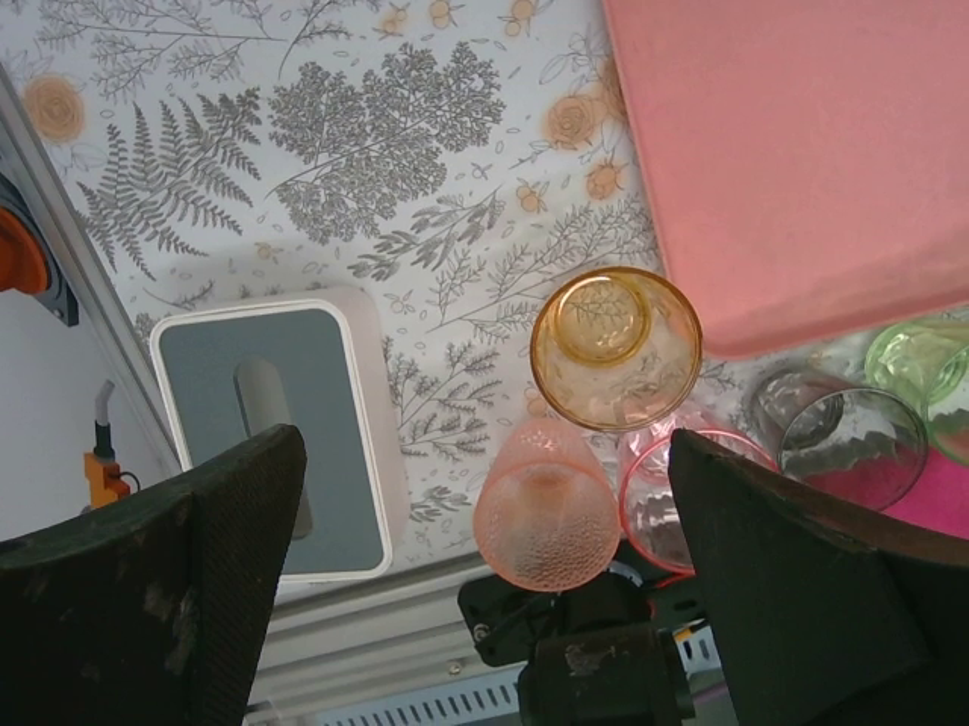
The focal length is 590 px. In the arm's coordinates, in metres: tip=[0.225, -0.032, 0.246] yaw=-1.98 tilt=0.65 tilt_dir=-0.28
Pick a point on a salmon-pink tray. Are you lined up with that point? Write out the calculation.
Salmon-pink tray: pixel (803, 127)
Where the gripper would land if it went straight down: (525, 311)
Gap right in the picture ≈ 0.156 m
Gap up in the picture ≈ 0.107 m
Picture right, in the arm's axes = (cos(yaw), sin(yaw)) = (cos(-1.98), sin(-1.98)) = (-0.398, -0.917)
Picture up, in the arm's axes = (-sin(yaw), cos(yaw)) = (0.917, -0.398)
Move = gap right × picture right + gap up × picture up = 0.156 × (-0.398, -0.917) + 0.107 × (0.917, -0.398) = (0.036, -0.186) m
Target = tip + move = (0.225, -0.032) + (0.036, -0.186) = (0.261, -0.218) m
Length of the move = √(0.036² + (-0.186)²) = 0.189 m
Lined up (within 0.02 m)? 0.189 ≥ 0.02, so no
